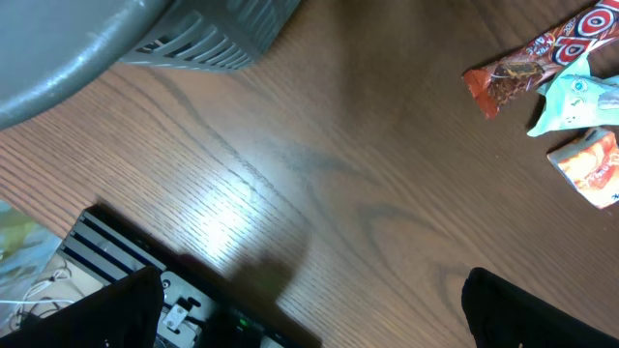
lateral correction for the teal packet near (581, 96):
Right.
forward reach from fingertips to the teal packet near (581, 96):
21 cm.
